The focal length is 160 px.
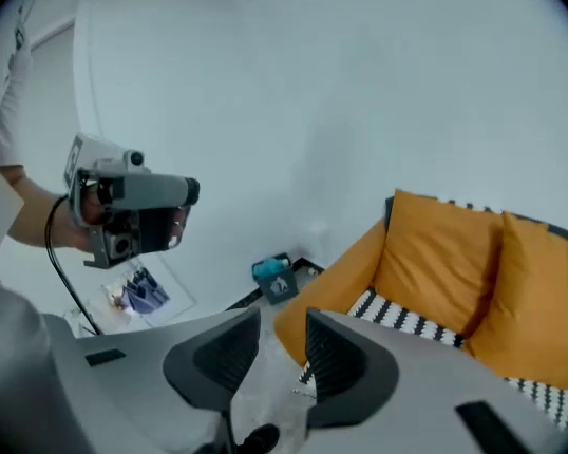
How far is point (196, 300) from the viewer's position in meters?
0.945

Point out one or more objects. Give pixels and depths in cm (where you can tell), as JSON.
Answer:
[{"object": "sofa", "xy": [442, 250]}, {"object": "blanket", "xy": [411, 322], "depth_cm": 41.0}]

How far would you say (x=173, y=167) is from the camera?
0.744 metres

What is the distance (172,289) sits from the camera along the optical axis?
835mm

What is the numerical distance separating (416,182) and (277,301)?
46.77 inches

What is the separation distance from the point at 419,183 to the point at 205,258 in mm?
1162

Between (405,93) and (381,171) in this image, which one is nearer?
(405,93)

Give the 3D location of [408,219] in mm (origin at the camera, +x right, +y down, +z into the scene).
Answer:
(459, -27, 502)

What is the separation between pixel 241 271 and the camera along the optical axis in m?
1.107

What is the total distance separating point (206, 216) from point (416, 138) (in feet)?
3.523

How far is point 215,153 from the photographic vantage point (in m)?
0.845

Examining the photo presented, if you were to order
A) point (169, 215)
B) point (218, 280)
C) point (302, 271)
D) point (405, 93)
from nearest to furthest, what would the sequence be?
point (169, 215) → point (405, 93) → point (218, 280) → point (302, 271)

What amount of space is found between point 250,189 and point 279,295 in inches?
31.77

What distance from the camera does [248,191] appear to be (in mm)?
986

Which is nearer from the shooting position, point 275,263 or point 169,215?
point 169,215

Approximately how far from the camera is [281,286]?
44.93 inches

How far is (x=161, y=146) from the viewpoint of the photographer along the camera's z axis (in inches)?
27.39

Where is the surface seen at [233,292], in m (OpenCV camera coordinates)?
(-0.374, 0.494, 1.116)
